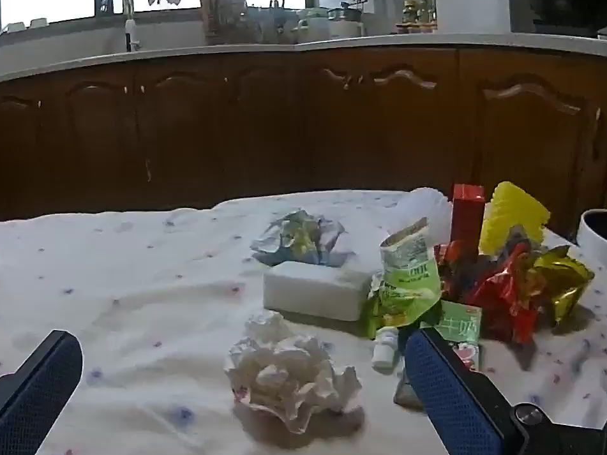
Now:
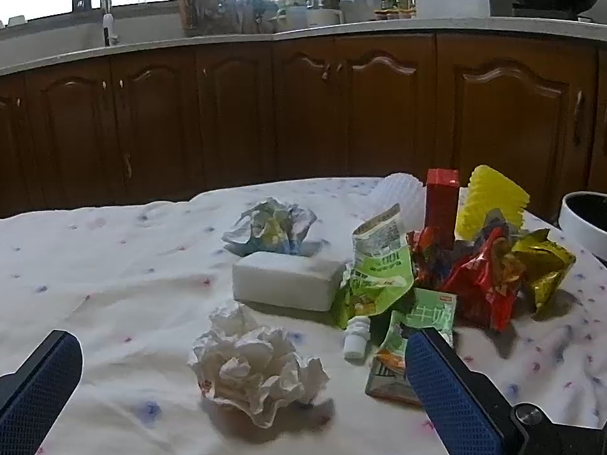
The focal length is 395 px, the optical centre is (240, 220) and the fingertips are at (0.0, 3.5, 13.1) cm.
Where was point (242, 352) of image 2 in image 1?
[279, 359]
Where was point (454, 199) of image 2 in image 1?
[479, 214]
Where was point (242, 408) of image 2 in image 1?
[277, 414]
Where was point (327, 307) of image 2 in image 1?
[356, 317]
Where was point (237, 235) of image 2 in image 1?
[266, 244]
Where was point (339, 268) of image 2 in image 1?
[367, 279]
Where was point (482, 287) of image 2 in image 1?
[506, 301]
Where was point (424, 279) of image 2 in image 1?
[450, 292]
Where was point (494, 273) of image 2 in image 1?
[518, 287]
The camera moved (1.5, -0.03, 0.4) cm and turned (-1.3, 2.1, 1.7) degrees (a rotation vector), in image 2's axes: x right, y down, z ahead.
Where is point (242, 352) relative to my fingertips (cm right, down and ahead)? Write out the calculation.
Match in image 1: (279, 359)
Lens distortion: too large to triangulate
Estimated depth: about 19.2 cm
Right of the camera: about 0.1 cm
Down from the camera: about 6.7 cm
Offset = (right, down, depth) - fingertips = (0.1, 6.7, 19.2) - (0.0, 3.5, 13.1) = (0.1, 3.2, 6.1) cm
Between the fingers? no
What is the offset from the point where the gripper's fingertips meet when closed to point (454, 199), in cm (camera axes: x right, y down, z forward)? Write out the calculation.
Match in image 1: (479, 214)
Lens distortion: too large to triangulate
Estimated depth: about 30.5 cm
Right of the camera: about 18.6 cm
Down from the camera: about -1.8 cm
Offset = (right, down, depth) - fingertips = (18.6, -1.8, 30.5) - (0.0, 3.5, 13.1) = (18.6, -5.3, 17.4) cm
Between the fingers? no
